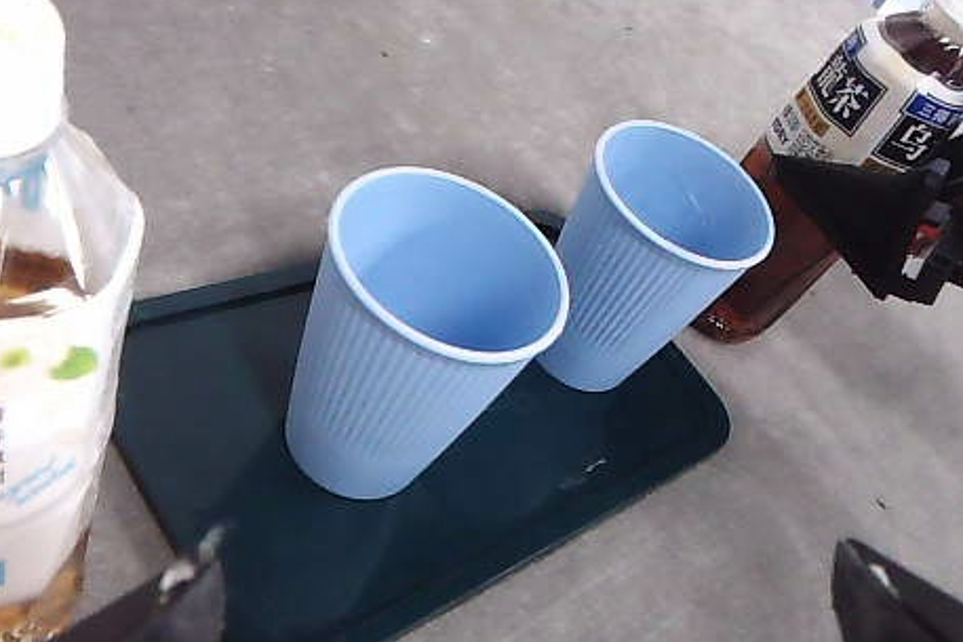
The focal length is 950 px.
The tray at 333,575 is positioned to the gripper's left.
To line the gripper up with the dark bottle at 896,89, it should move 16.0 cm to the right and 2.8 cm up.
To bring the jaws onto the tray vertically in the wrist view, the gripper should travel 12.9 cm down.
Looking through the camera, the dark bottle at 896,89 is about 42.2 cm away.
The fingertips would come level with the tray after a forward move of 19.1 cm.
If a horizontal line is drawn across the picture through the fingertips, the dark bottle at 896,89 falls above it.
